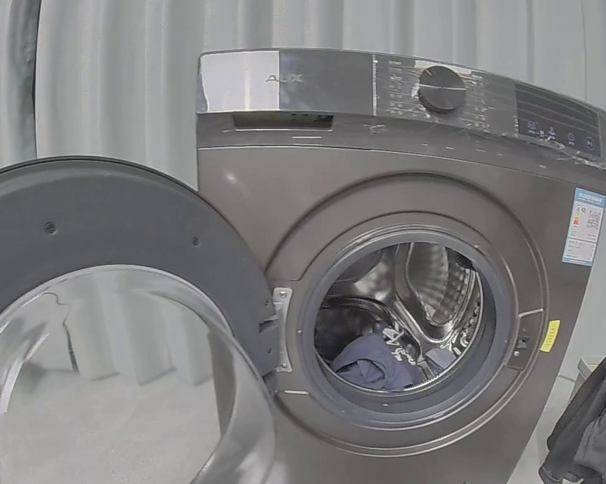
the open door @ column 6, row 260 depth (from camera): 0.178 m.
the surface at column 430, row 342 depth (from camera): 0.774 m.
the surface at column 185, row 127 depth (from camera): 0.952 m.
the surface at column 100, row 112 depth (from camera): 0.899 m.
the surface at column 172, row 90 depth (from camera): 0.920 m.
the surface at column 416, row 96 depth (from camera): 0.397 m.
